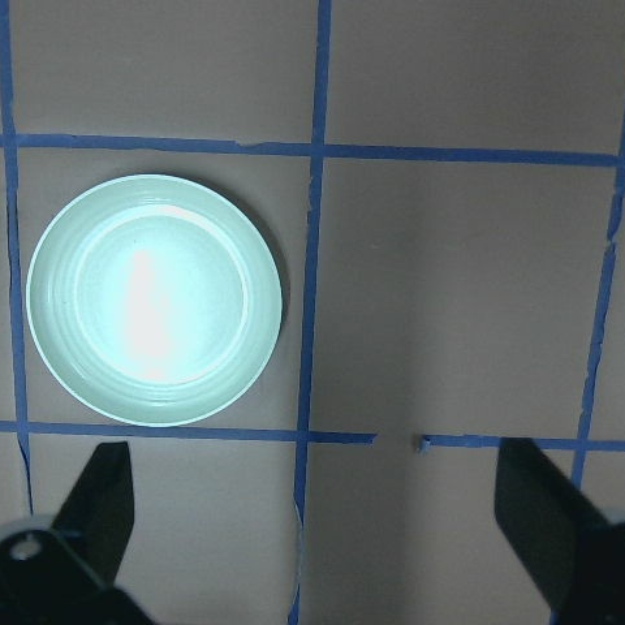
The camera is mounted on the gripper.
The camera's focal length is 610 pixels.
The side-to-side move that centers the gripper on the plate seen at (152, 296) is four inches to the left.
